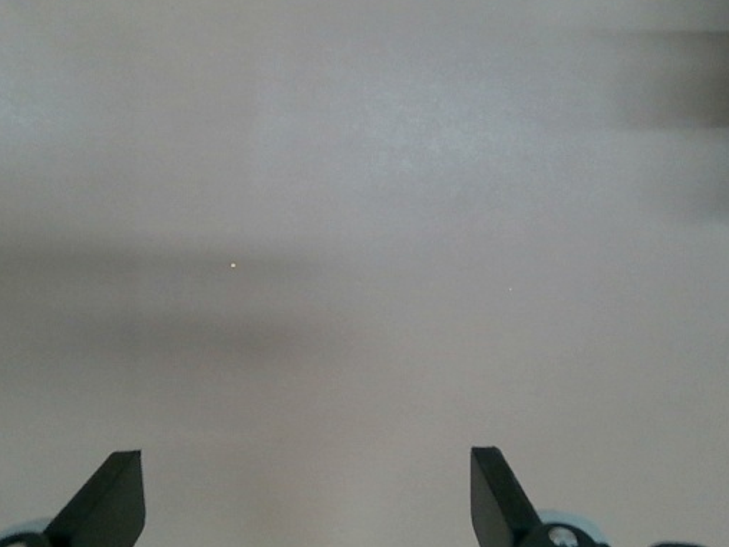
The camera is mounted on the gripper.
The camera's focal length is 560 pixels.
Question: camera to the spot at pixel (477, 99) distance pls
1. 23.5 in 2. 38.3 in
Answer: 1

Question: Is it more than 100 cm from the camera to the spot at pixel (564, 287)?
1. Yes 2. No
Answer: 2

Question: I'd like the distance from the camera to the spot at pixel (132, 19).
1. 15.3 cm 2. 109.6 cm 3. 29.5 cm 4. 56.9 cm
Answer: 4

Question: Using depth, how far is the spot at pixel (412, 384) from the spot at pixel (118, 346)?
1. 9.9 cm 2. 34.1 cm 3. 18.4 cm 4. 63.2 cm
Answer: 2

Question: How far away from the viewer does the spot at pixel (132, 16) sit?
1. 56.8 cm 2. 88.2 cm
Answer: 1

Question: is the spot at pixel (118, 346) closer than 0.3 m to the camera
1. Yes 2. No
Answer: 2

